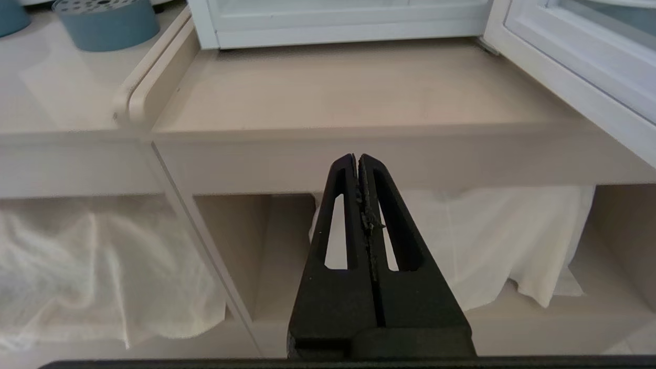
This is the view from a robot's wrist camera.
What distance is there between the spot at (128, 260) and the spot at (520, 40)?
A: 71.5cm
B: 271.6cm
C: 139.3cm
-> A: 71.5cm
What depth would a depth sensor at the camera report for the spot at (520, 40)?
A: 33.5cm
B: 47.5cm
-> A: 33.5cm
How far is the spot at (443, 179) from me, looking through this camera?
A: 38.7cm
B: 69.7cm
-> A: 38.7cm
Okay, the spot at (230, 224) versus the spot at (485, 142): which one's closer to the camera?
A: the spot at (485, 142)
B: the spot at (230, 224)
-> A: the spot at (485, 142)
Distance of the spot at (128, 260) from the lens?
A: 122.8cm
B: 445.0cm
C: 64.5cm
D: 233.8cm
-> C: 64.5cm
